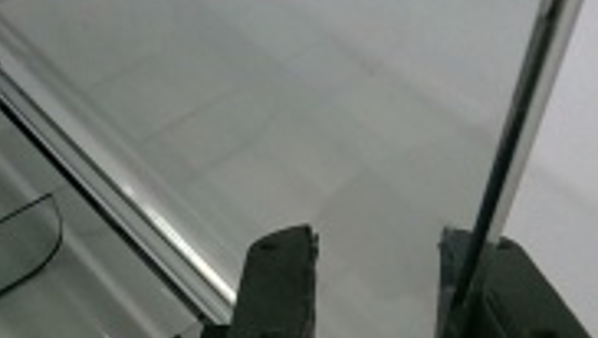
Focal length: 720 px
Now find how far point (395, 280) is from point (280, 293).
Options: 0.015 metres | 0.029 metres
0.015 metres
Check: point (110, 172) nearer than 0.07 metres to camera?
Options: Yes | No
No
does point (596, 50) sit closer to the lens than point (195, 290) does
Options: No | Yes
No
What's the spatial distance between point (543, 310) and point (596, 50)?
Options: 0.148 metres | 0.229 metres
0.229 metres
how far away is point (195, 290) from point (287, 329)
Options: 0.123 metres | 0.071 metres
0.071 metres
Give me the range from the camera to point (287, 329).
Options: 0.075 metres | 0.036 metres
0.075 metres
